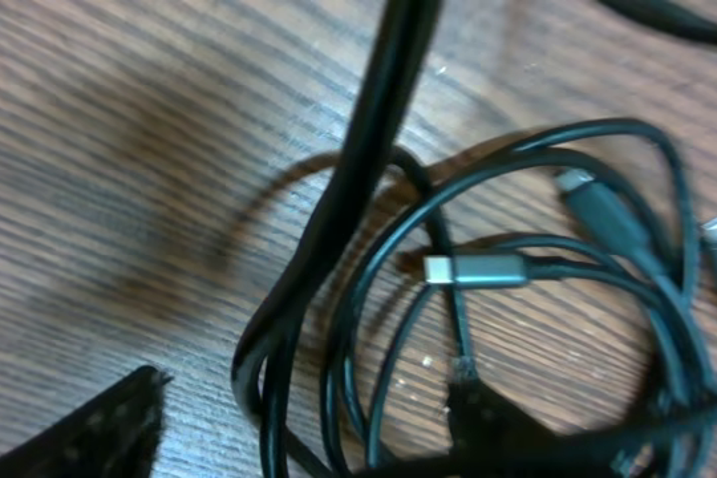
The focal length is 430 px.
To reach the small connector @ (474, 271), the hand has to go right.
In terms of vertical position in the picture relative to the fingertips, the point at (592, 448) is further down.
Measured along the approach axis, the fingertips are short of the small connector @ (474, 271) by 3.4 cm.
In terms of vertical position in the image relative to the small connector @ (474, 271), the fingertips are further down.
